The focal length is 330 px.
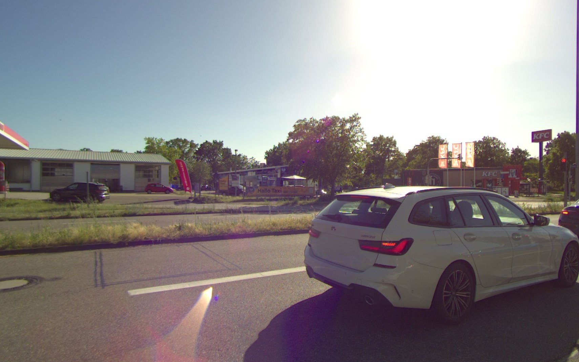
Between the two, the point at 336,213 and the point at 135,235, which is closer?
the point at 336,213

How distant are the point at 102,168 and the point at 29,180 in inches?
356

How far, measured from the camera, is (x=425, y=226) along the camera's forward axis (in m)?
3.59

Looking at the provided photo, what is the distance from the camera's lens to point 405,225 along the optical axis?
352cm

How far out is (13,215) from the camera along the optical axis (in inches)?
648

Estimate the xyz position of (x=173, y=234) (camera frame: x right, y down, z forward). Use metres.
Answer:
(-2.89, 1.29, 8.30)

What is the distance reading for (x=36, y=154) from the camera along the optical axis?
153ft

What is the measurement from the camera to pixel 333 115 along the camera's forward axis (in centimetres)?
3251

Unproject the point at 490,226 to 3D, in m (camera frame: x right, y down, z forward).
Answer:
(2.47, 0.54, 4.11)

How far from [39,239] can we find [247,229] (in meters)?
4.75

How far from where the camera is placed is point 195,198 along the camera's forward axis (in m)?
30.3

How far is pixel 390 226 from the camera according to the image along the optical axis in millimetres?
3417

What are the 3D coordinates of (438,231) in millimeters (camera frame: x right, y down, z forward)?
(1615, 529, 3632)

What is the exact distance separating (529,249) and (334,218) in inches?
109

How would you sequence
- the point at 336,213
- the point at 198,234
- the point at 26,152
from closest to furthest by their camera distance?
1. the point at 336,213
2. the point at 198,234
3. the point at 26,152

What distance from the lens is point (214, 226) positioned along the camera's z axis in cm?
921

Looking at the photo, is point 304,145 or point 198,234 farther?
point 304,145

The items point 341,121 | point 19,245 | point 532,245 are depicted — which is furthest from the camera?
point 341,121

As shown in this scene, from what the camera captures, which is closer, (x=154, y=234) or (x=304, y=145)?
(x=154, y=234)

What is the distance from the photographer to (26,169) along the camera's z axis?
45.4m

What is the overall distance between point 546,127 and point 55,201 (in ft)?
312

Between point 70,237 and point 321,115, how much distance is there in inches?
1090

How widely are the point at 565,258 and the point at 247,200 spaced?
26.2m
